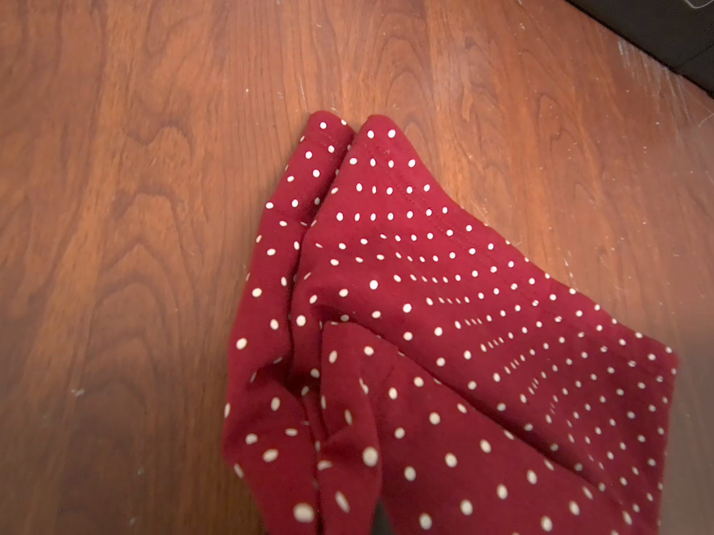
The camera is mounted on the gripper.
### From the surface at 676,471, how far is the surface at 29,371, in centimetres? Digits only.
34.2

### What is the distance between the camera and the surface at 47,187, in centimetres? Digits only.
10.7

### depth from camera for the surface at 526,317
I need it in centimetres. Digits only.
18.2

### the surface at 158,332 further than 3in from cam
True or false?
True.

